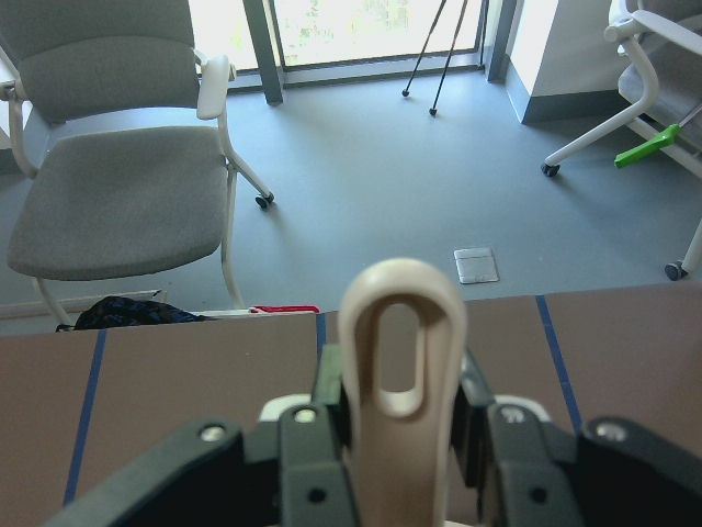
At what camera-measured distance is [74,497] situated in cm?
45.6

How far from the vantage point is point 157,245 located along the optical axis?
3.478 feet

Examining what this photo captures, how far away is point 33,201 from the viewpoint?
1.15 m

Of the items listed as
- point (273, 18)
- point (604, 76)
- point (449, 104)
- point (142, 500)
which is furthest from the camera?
point (449, 104)

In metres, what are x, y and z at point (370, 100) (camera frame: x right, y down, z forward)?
(0.060, -0.667, 2.096)

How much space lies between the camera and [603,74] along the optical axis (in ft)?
5.74

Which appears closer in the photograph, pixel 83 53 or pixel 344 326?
pixel 344 326

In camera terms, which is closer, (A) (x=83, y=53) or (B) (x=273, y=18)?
(A) (x=83, y=53)

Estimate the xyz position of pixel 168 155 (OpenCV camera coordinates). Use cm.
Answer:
(-45.3, -25.8, 122.6)

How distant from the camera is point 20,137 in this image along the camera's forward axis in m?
1.23

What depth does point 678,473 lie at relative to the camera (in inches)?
3.54

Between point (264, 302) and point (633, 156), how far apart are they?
1.05m

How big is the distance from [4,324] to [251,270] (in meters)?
0.74

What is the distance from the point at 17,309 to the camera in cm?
149.3

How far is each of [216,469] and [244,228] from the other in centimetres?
163.7

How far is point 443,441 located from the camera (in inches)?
5.41

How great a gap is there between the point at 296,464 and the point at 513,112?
2107 mm

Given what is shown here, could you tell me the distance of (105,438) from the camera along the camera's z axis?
48.9cm

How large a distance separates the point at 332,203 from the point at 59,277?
0.91 metres

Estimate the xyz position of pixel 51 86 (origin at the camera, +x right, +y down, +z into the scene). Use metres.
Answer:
(-0.679, -0.392, 1.126)

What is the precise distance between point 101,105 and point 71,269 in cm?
39.2

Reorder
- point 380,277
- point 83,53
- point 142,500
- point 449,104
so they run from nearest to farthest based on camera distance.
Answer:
point 142,500, point 380,277, point 83,53, point 449,104
